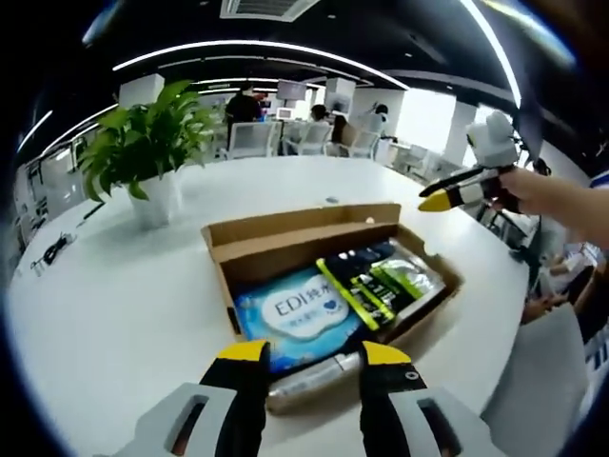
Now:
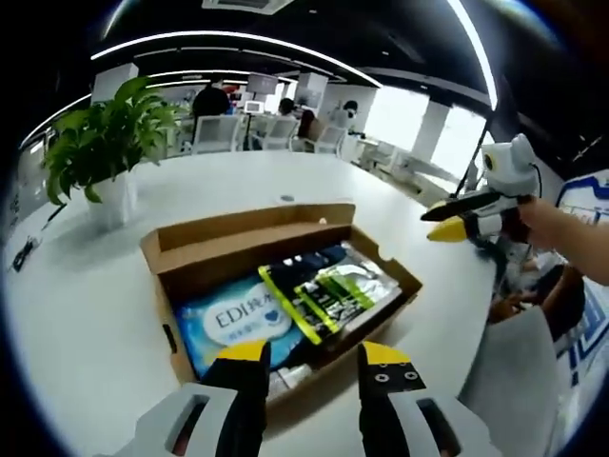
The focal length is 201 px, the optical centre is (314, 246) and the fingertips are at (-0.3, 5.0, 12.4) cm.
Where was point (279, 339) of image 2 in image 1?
[336, 326]
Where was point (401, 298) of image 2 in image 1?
[445, 292]
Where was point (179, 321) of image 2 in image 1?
[237, 309]
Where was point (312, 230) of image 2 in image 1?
[362, 228]
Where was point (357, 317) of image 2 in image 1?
[408, 306]
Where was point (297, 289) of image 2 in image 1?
[353, 280]
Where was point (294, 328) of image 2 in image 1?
[351, 316]
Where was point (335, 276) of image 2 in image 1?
[387, 269]
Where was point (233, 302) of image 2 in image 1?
[292, 292]
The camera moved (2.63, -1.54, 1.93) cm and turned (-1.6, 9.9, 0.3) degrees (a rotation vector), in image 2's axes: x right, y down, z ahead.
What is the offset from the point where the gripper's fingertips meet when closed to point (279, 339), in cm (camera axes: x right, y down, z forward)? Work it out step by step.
Match in image 1: (336, 326)
Lens distortion: too large to triangulate
Depth ~ 19.3 cm
Right of the camera ~ -3.7 cm
Down from the camera ~ 9.8 cm
From the fingertips = (right, down, depth) - fingertips = (-3.7, 9.8, 19.3) - (-0.3, 5.0, 12.4) = (-3.4, 4.8, 6.9) cm
Is that point where the fingertips would close? no
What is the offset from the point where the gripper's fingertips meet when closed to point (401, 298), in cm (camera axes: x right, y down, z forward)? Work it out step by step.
Match in image 1: (445, 292)
Lens distortion: too large to triangulate
Depth ~ 26.1 cm
Right of the camera ~ 12.4 cm
Down from the camera ~ 7.5 cm
From the fingertips = (right, down, depth) - fingertips = (12.4, 7.5, 26.1) - (-0.3, 5.0, 12.4) = (12.7, 2.5, 13.7) cm
Is that point where the fingertips would close? no
